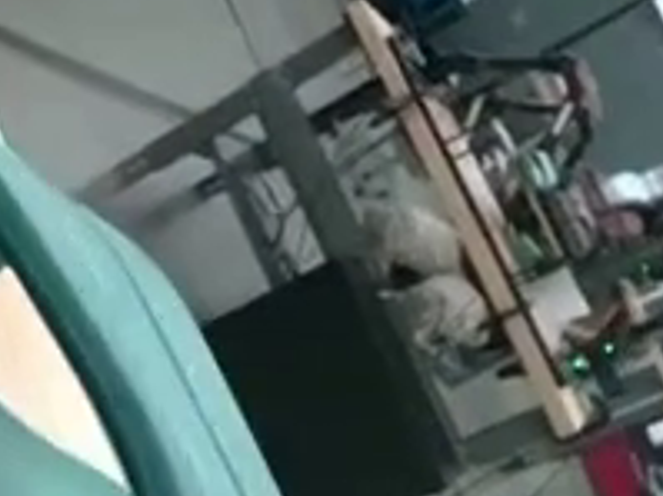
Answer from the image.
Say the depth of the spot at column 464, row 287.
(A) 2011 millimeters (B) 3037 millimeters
(B) 3037 millimeters
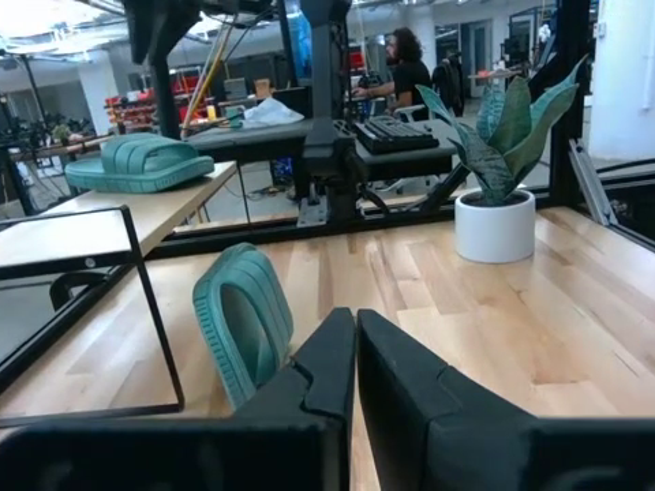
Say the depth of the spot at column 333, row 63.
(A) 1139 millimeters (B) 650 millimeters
(B) 650 millimeters
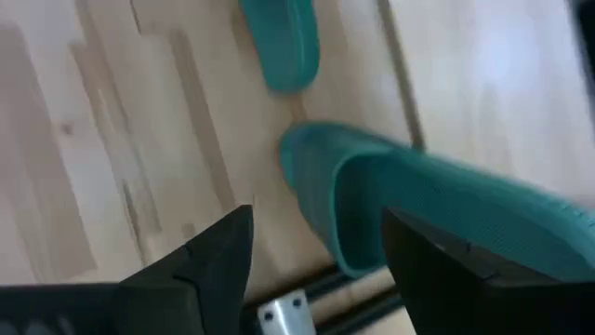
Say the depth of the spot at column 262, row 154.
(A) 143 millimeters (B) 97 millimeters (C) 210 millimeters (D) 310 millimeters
(D) 310 millimeters
